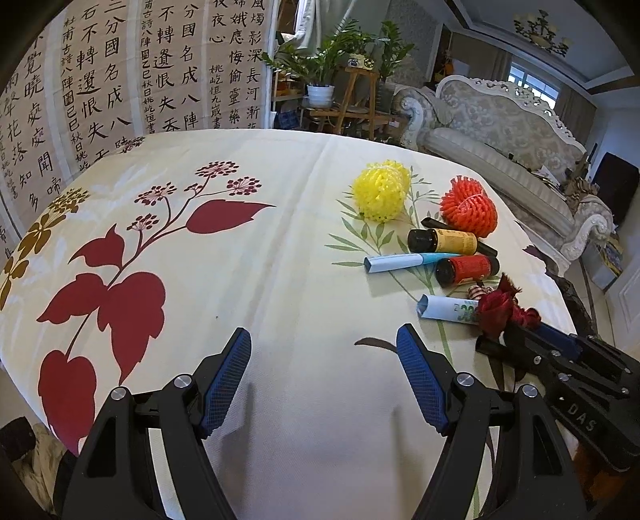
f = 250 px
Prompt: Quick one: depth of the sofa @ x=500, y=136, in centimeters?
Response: 146.9 cm

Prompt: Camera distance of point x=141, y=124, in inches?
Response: 23.7 in

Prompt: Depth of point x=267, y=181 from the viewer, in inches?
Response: 10.5 in

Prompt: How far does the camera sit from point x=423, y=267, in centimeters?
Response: 20.2 cm

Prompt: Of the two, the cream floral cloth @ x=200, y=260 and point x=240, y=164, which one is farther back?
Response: point x=240, y=164

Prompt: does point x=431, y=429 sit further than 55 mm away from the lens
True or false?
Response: true

